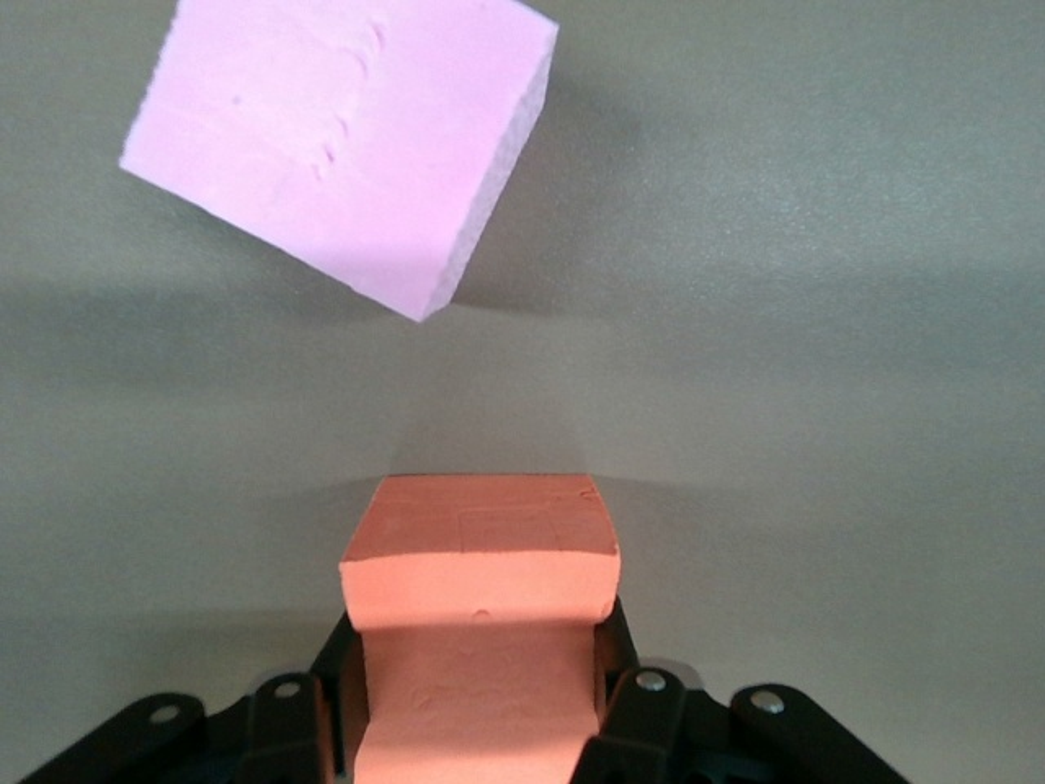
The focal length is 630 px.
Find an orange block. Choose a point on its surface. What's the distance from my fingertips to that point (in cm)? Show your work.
Where the fingertips would meet: at (484, 624), depth ≈ 16.4 cm
Orange block: at (480, 579), depth ≈ 13.8 cm
Forward = object depth − fingertip depth = 13.8 − 16.4 = -2.6 cm
Right of the fingertips ≈ 0.1 cm
Down from the fingertips ≈ -2.0 cm
Straight-line distance = √(forward² + right² + down²) = √((-2.6)² + 0.1² + (-2.0)²) = 3.3 cm
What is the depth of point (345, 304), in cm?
18.0
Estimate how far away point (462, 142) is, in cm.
11.5
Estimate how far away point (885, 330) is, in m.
0.184
